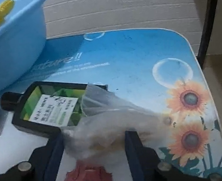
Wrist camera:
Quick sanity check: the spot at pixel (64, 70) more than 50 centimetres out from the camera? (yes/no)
no
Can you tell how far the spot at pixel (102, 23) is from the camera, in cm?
around 73.0 centimetres
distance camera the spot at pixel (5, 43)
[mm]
around 167 millimetres
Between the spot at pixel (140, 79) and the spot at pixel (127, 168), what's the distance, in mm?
around 103 millimetres
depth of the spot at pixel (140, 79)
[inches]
around 8.0 inches
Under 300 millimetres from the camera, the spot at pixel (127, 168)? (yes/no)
yes
